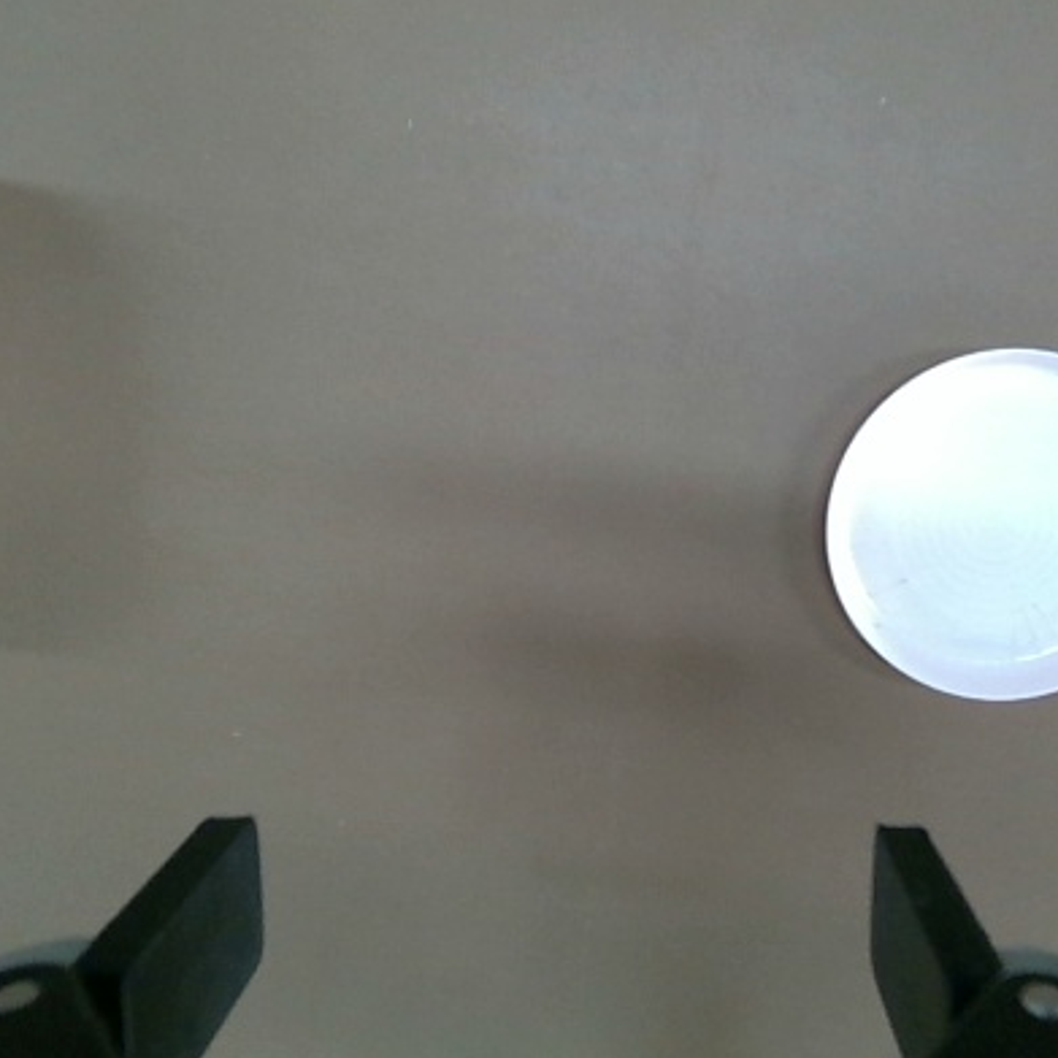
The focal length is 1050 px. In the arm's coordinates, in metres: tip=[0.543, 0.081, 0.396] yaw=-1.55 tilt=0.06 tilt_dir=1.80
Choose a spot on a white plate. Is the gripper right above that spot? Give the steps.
White plate: pixel (1007, 518)
Spot straight below the gripper: (658, 486)
Offset right in the image ≈ 0.185 m
Offset up in the image ≈ -0.018 m
Image right, in the arm's axes = (cos(yaw), sin(yaw)) = (cos(-1.55), sin(-1.55)) = (0.021, -1.000)
Image up, in the arm's axes = (-sin(yaw), cos(yaw)) = (1.000, 0.021)
Move = offset right × image right + offset up × image up = 0.185 × (0.021, -1.000) + (-0.018) × (1.000, 0.021) = (-0.014, -0.185) m
Target = tip + move = (0.543, 0.081) + (-0.014, -0.185) = (0.529, -0.104) m
Length of the move = √((-0.014)² + (-0.185)²) = 0.186 m
Lined up (within 0.02 m)? 0.186 ≥ 0.02, so no
